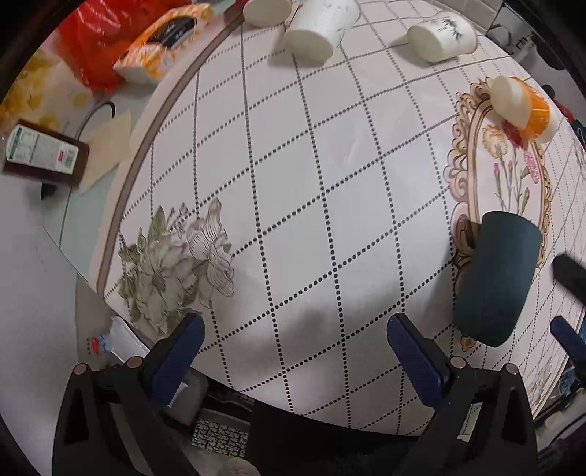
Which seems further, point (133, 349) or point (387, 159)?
point (133, 349)

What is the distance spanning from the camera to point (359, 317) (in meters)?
0.178

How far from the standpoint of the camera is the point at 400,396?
174mm

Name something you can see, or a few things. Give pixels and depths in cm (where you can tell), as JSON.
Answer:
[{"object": "tablecloth", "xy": [329, 175], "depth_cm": 17.9}, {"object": "tissue pack", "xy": [164, 44]}, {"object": "dark teal cup", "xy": [494, 278]}]

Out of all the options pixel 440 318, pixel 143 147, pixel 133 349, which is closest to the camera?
pixel 440 318

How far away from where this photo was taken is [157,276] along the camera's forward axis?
194 mm

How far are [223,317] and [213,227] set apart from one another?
3.14 inches

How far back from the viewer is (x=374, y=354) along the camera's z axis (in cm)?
17.6

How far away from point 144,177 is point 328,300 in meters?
0.224

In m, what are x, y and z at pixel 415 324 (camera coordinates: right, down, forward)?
(0.109, 0.069, 0.173)

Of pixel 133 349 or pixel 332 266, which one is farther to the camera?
pixel 133 349

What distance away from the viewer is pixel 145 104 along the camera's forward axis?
19.6 centimetres

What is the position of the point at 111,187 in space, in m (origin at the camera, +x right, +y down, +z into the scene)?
(-0.225, -0.075, 0.200)

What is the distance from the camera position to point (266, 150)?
0.183 m

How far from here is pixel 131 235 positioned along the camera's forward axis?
0.197m

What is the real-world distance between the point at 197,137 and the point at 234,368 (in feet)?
0.747

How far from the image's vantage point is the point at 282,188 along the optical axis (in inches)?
7.17

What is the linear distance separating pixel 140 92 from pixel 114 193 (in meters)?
0.150
